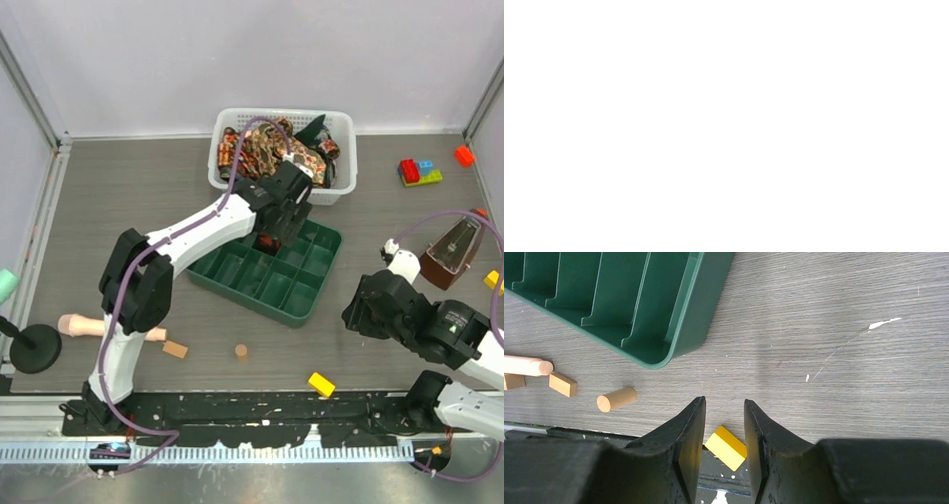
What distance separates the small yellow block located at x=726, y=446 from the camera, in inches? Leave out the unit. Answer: 11.1
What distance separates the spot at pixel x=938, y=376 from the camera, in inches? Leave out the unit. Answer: 8.4
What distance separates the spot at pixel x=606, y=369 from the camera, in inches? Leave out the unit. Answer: 14.1
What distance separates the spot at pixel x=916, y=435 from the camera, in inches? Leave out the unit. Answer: 9.0
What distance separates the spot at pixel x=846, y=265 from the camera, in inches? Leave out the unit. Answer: 8.7
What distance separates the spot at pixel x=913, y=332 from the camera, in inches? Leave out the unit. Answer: 8.4
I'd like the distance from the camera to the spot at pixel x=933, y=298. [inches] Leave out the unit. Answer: 8.0
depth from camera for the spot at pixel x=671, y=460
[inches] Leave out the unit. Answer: 2.5
